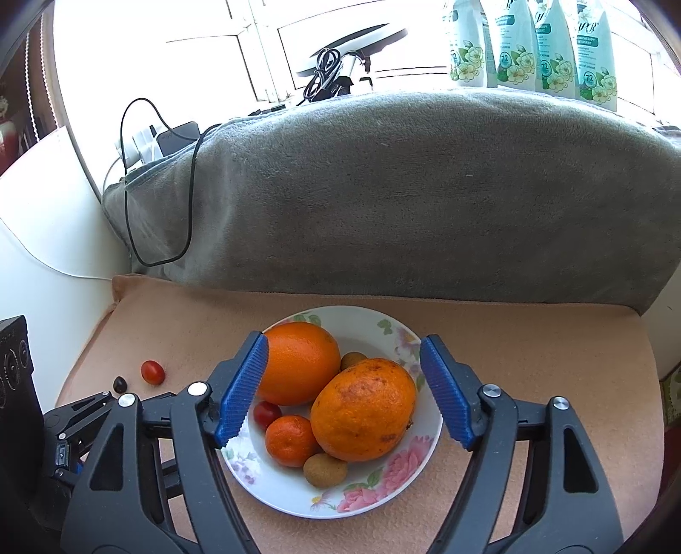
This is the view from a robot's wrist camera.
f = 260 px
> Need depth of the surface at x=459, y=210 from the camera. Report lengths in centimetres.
Roughly 16.0 centimetres from the viewpoint.
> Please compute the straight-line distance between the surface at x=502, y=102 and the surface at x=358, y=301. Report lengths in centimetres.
That's roughly 20.8 centimetres.
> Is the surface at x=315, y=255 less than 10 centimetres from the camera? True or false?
false
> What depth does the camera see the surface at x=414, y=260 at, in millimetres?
Close to 202 millimetres.
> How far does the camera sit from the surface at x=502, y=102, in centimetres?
Around 10.8 centimetres.
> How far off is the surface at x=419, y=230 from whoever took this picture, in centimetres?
About 18.0 centimetres.
